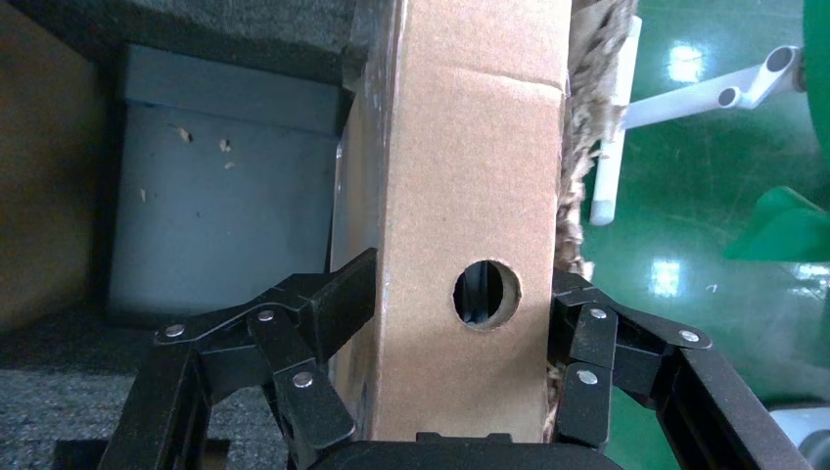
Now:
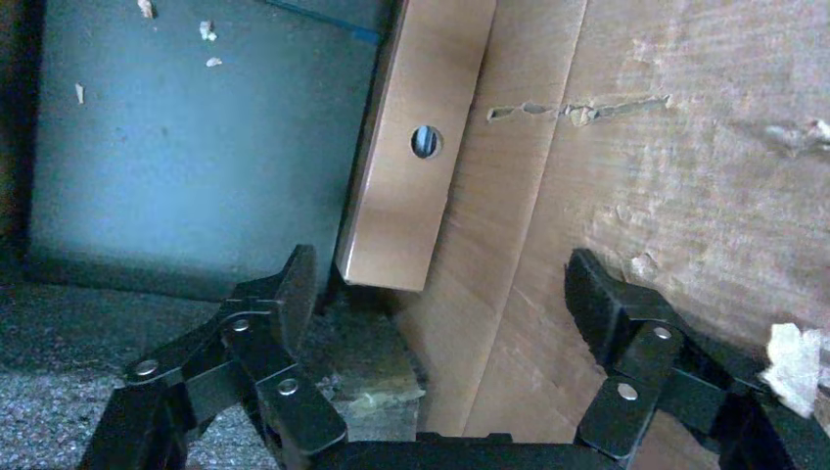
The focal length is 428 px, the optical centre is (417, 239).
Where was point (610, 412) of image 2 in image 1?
on the gripper
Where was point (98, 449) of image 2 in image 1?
on the gripper
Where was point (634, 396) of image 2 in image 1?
on the gripper
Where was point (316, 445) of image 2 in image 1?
on the gripper
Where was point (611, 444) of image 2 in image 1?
on the gripper
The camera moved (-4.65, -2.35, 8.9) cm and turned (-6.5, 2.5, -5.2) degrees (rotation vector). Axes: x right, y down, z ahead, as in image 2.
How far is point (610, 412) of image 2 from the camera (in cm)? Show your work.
Same point in image 1: it moves with the camera, so can't triangulate
Depth ≈ 8.0 cm
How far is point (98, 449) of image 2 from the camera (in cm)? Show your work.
Same point in image 1: it moves with the camera, so can't triangulate
Depth ≈ 7.1 cm
